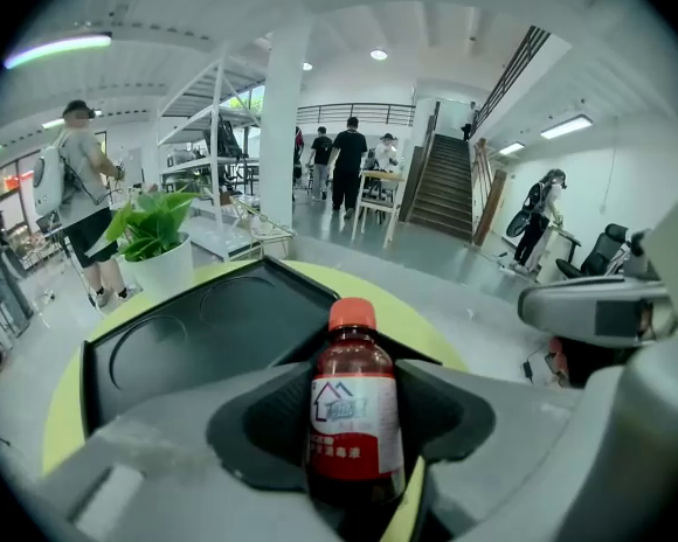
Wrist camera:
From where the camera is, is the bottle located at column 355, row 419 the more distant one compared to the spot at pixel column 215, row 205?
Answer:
No
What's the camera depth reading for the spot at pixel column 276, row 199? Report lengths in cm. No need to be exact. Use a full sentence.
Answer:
The depth at the spot at pixel column 276, row 199 is 155cm.
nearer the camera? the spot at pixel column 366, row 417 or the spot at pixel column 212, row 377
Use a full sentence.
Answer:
In the depth comparison of the spot at pixel column 366, row 417 and the spot at pixel column 212, row 377, the closer one is the spot at pixel column 366, row 417.
